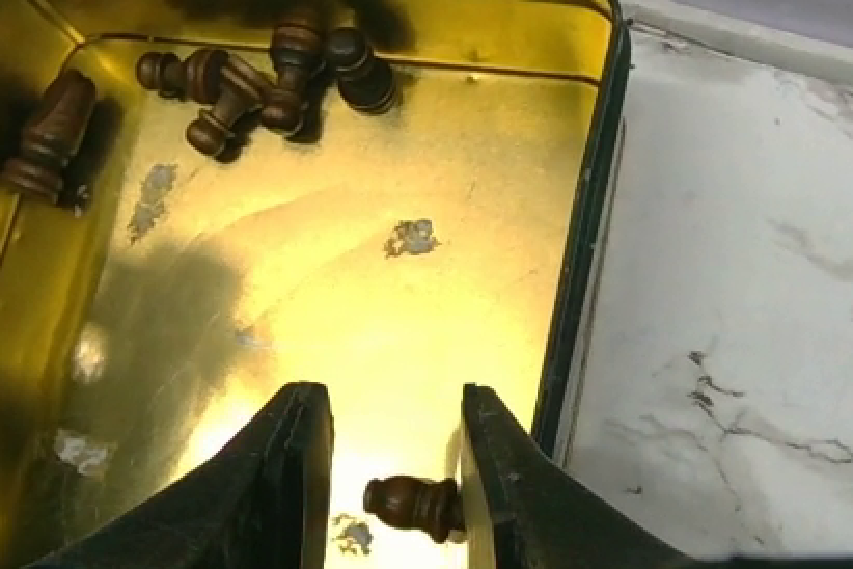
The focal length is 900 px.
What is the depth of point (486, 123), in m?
0.242
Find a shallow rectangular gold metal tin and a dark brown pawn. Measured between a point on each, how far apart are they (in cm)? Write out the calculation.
Shallow rectangular gold metal tin: pixel (117, 324), depth ≈ 25.1 cm
Dark brown pawn: pixel (362, 69), depth ≈ 23.9 cm
Offset in the image plane ≈ 9.7 cm
Depth offset = 25.1 − 23.9 = 1.2 cm
Total distance = √(offset in the image plane² + depth offset²) = √(9.7² + 1.2²) = 9.8 cm
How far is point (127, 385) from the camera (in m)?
0.245
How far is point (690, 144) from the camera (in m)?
0.232
